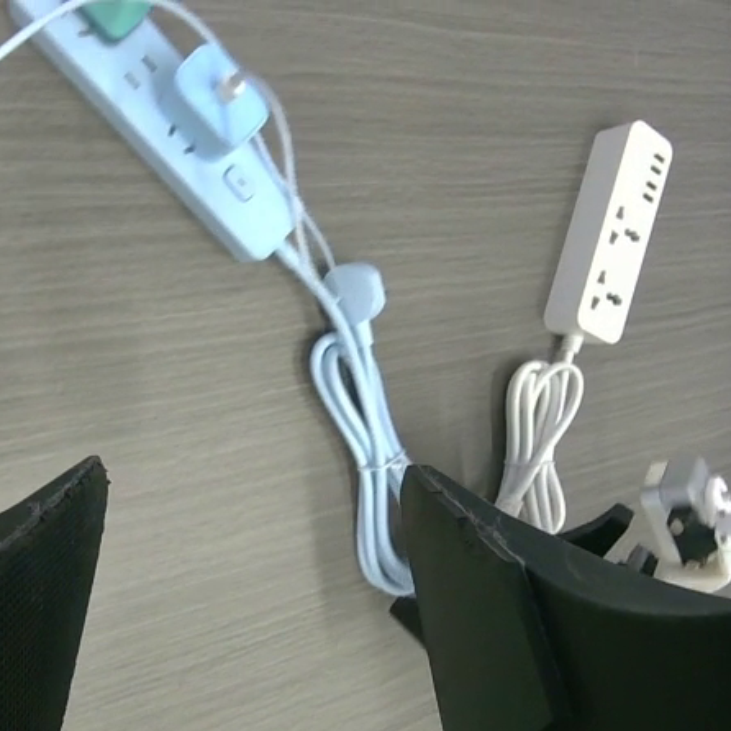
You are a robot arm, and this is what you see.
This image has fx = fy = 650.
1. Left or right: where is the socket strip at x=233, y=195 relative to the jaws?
left
